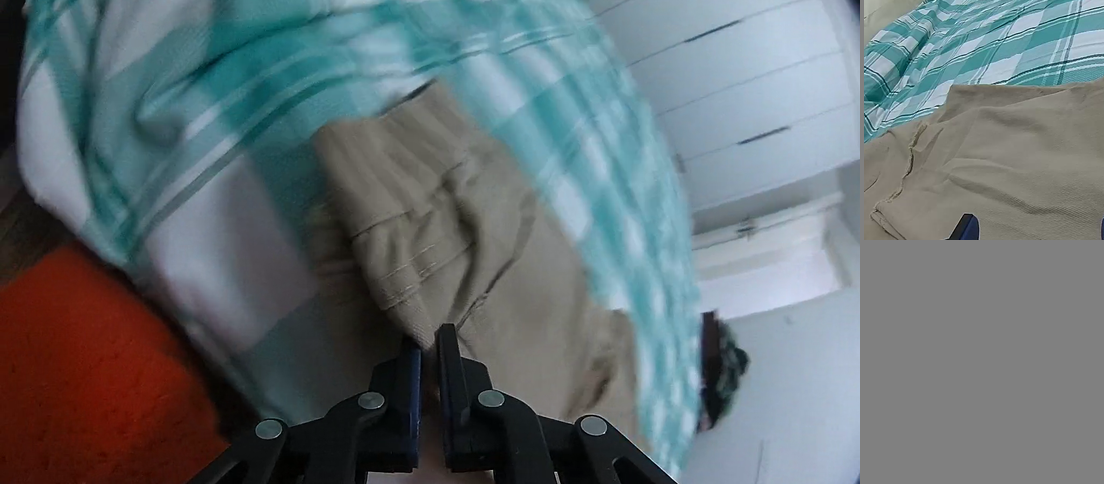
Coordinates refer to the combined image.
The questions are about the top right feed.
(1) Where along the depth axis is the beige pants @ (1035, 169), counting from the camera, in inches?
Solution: approximately 6.6 inches
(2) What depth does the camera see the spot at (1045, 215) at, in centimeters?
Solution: approximately 13.3 centimeters
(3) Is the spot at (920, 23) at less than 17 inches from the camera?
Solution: no
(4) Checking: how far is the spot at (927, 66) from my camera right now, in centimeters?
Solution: approximately 73.3 centimeters
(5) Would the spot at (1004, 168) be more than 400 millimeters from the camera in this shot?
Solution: no
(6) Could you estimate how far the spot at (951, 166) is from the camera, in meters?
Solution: approximately 0.232 meters
